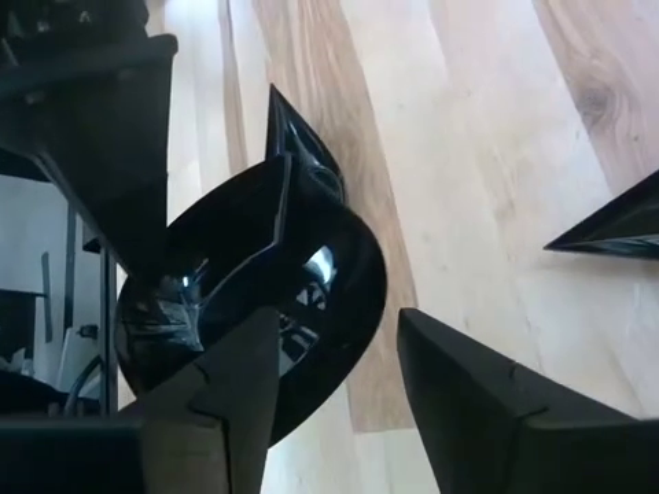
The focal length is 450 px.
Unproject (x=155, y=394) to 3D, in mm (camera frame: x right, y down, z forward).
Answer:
(-25, 21, 62)

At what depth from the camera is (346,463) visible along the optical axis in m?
0.217

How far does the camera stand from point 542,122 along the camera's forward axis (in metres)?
0.207

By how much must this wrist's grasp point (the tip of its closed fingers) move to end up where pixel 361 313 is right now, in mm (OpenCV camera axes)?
(7, 0, 21)

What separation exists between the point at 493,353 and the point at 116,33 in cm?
12.1

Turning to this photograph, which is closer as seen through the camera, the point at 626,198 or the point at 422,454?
the point at 626,198

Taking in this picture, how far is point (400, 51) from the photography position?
0.252 metres

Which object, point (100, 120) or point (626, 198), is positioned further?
point (626, 198)

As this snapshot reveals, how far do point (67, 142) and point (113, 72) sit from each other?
0.078 feet

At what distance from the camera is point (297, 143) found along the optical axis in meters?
0.248

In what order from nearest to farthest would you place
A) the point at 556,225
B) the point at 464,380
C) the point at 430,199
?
the point at 464,380, the point at 556,225, the point at 430,199

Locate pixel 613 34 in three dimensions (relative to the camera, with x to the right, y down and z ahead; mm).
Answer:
(121, -91, 200)

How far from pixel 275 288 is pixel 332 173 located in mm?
119

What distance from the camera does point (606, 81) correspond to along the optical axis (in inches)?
7.76

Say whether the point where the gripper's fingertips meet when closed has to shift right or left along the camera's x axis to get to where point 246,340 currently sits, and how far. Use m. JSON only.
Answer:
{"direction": "left", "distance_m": 0.018}

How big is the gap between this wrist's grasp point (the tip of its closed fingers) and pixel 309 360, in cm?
2.3

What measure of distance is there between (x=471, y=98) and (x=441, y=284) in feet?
0.308

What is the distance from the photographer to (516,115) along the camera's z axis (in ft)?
0.699

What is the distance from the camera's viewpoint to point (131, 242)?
144 mm

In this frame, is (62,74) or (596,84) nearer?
(62,74)

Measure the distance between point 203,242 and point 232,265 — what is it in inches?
0.56

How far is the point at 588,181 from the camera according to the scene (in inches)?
7.58

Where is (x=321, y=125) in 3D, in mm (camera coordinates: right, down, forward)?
(-5, -73, 268)

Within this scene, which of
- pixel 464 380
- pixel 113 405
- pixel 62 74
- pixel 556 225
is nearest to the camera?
pixel 464 380

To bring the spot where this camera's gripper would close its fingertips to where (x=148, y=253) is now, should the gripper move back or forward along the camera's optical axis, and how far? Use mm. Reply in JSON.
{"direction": "forward", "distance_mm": 39}

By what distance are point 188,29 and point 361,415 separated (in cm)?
32.7

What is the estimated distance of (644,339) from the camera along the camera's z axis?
0.172m
